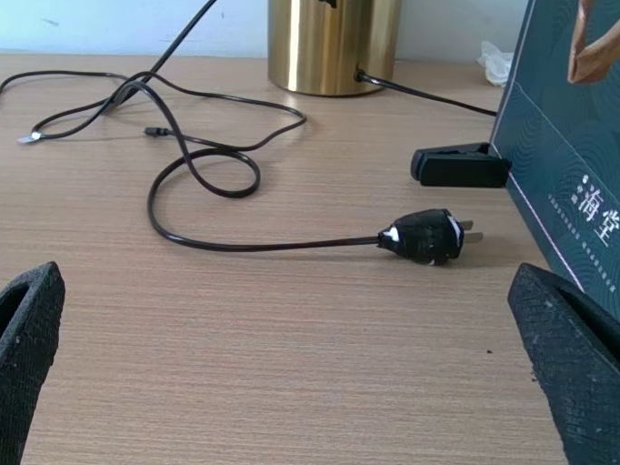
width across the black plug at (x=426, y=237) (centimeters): 2.9
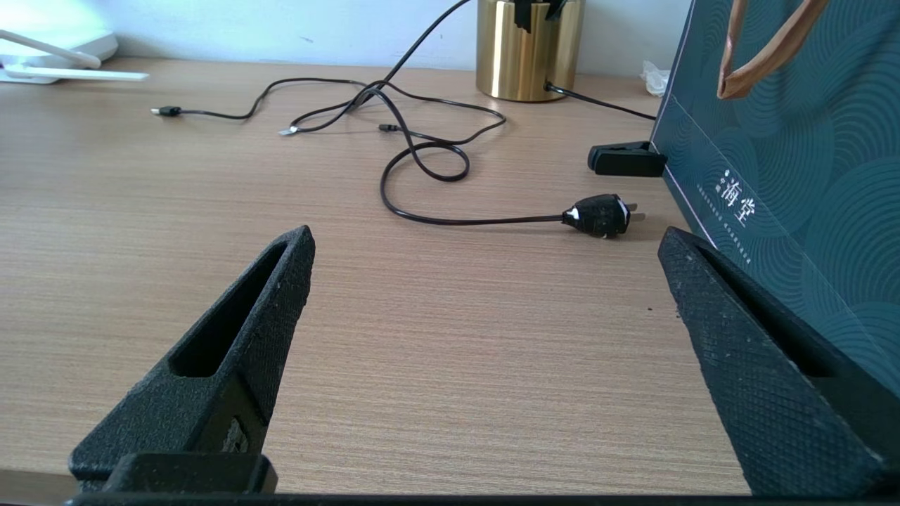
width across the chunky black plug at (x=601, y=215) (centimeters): 2.8
